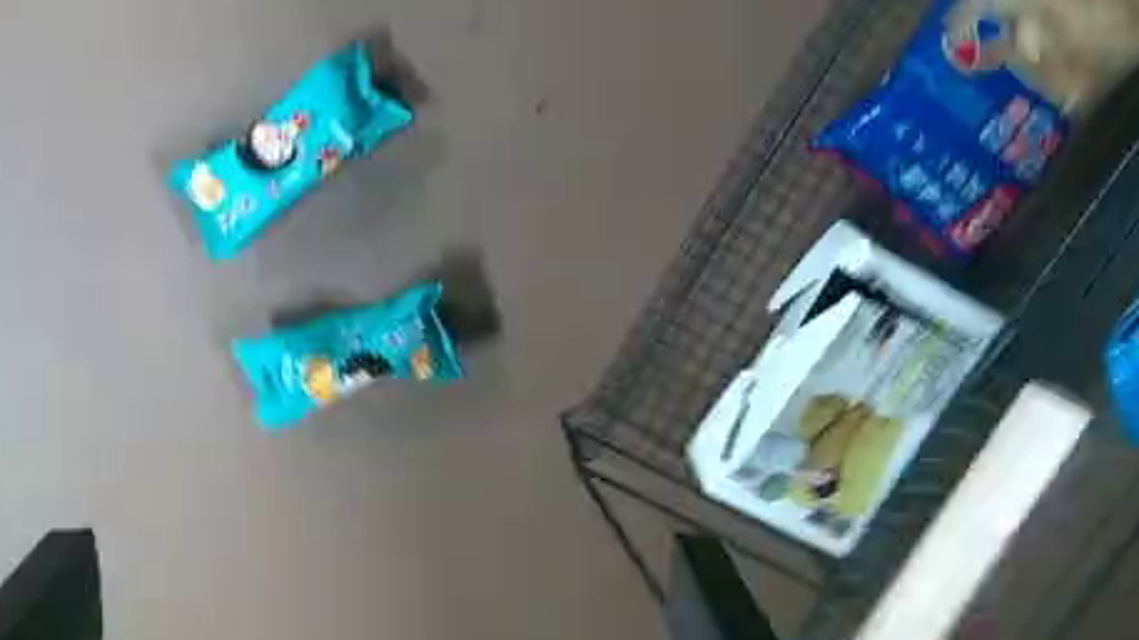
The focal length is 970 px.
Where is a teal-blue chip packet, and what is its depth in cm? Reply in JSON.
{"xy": [305, 367], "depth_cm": 51.3}
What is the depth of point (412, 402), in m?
0.561
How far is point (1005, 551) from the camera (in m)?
0.353
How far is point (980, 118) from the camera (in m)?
0.468
